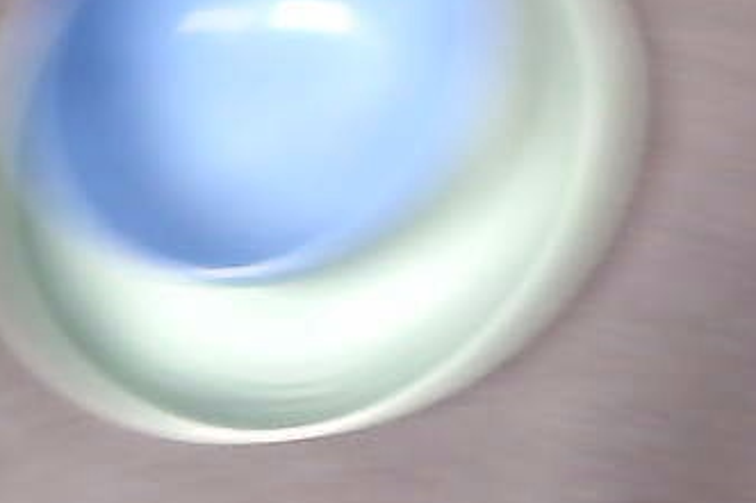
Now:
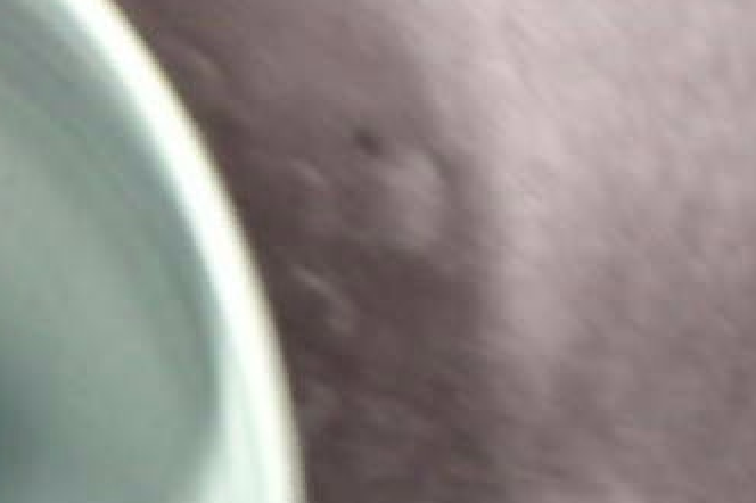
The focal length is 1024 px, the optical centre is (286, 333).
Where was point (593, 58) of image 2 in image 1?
[693, 10]
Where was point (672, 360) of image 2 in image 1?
[709, 127]
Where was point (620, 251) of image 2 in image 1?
[694, 83]
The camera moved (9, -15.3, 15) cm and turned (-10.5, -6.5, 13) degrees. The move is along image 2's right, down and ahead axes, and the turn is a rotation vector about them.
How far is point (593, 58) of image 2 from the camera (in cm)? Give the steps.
Same point in image 1: (693, 10)
Lens distortion: small
Without the rotation = (693, 10) rotated by (10.5, 6.5, -13) degrees = (758, -348)
Parallax in y = -348 - 58 = -406 px
Pixels from centre = -348 - 333 = -681 px
Depth = (focal length * move down - pixels from centre * move ahead) / parallax = (1024 * (-15.3) - (-681) * 15) / (-406) = (-15667.2 - (-10215)) / (-406) = -5452.2 / (-406) = 13.4 cm
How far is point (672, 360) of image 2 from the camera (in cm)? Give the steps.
Same point in image 1: (709, 127)
Lens distortion: small
Without the rotation = (709, 127) rotated by (10.5, 6.5, -13) degrees = (798, -213)
Parallax in y = -213 - 360 = -573 px
Pixels from centre = -213 - 333 = -546 px
Depth = (focal length * move down - pixels from centre * move ahead) / parallax = (1024 * (-15.3) - (-546) * 15) / (-573) = (-15667.2 - (-8190)) / (-573) = -7477.2 / (-573) = 13.0 cm
